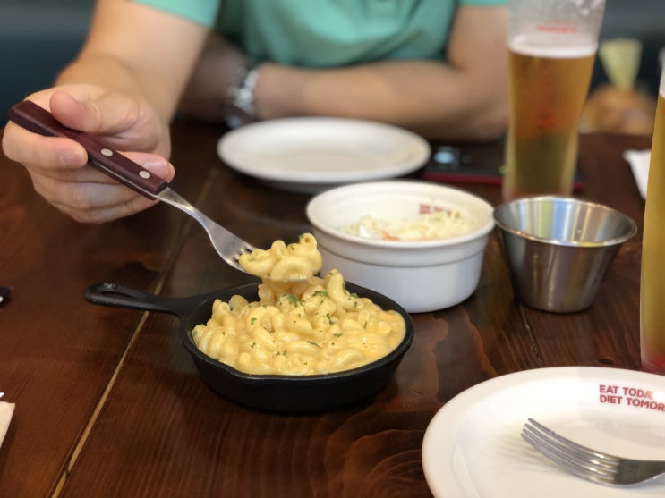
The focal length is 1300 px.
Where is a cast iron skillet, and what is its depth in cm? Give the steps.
Position in the image: (263, 384)
Opposite edges: (83, 296), (384, 387)
Span in the image = sqrt((384 - 83)^2 + (387 - 296)^2) = 314 px
Actual span: about 16.0 cm
Depth = focal length * actual span / span in the image = 1300 * 16.0 / 314 = 66.2 cm
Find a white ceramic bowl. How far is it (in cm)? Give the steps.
Position in the image: (401, 259)
Opposite edges: (308, 215), (481, 265)
Span in the image = sqrt((481 - 308)^2 + (265 - 215)^2) = 180 px
Actual span: about 10.8 cm
Depth = focal length * actual span / span in the image = 1300 * 10.8 / 180 = 78.0 cm
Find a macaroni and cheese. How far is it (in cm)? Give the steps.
Position in the image: (298, 319)
Opposite edges: (196, 326), (404, 323)
Span in the image = sqrt((404 - 196)^2 + (326 - 323)^2) = 208 px
Actual span: about 10.9 cm
Depth = focal length * actual span / span in the image = 1300 * 10.9 / 208 = 68.1 cm
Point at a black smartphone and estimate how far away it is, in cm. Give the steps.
Position in the image: (471, 165)
Opposite edges: (428, 162), (582, 176)
Span in the image = sqrt((582 - 428)^2 + (176 - 162)^2) = 155 px
Actual span: about 12.1 cm
Depth = focal length * actual span / span in the image = 1300 * 12.1 / 155 = 101.5 cm
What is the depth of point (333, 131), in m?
1.084
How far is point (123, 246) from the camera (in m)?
0.863
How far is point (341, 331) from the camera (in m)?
0.676
